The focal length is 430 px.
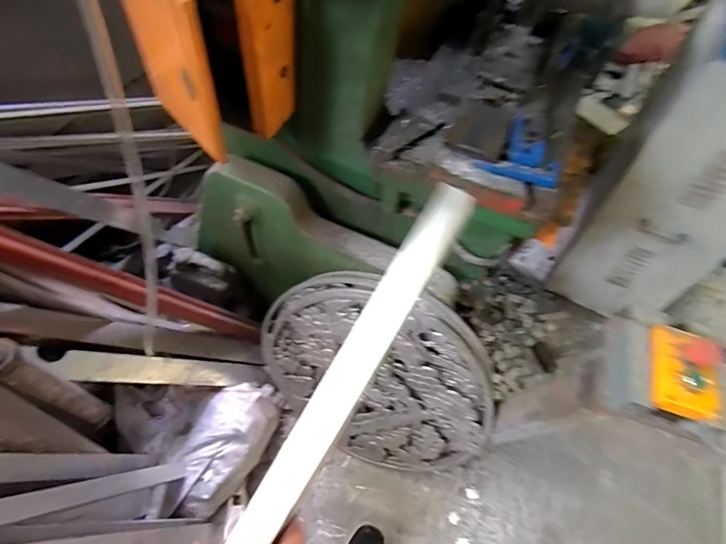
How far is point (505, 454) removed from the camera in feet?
4.245

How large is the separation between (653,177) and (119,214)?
1513 millimetres

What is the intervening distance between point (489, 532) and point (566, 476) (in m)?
0.273

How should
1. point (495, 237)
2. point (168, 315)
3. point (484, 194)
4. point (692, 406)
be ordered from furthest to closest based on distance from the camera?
point (168, 315) → point (495, 237) → point (484, 194) → point (692, 406)

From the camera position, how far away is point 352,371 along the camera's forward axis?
1.394ft

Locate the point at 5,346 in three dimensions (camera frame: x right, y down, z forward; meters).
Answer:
(-0.581, 0.122, 0.677)

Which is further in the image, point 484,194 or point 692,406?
point 484,194

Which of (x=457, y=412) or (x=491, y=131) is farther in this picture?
(x=457, y=412)

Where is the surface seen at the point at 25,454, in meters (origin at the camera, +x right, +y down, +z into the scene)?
(-0.598, 0.324, 0.738)

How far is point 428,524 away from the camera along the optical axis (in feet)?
3.916

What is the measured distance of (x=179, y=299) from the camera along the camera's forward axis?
1.120 metres

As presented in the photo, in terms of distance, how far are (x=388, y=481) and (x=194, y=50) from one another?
3.757 feet

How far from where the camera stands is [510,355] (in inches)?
57.12

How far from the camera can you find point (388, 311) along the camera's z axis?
0.440 metres

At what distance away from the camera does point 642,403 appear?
22.47 inches

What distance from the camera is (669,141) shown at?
106.3cm

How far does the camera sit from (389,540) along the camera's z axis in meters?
1.166

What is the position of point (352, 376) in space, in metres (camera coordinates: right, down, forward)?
(-0.011, 0.103, 0.423)

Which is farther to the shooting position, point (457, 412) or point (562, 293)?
point (562, 293)

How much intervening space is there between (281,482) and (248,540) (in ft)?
0.174

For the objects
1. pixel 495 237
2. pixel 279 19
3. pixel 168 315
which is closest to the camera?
pixel 279 19

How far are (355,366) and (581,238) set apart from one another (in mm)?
1163

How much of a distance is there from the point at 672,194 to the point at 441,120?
0.707 m
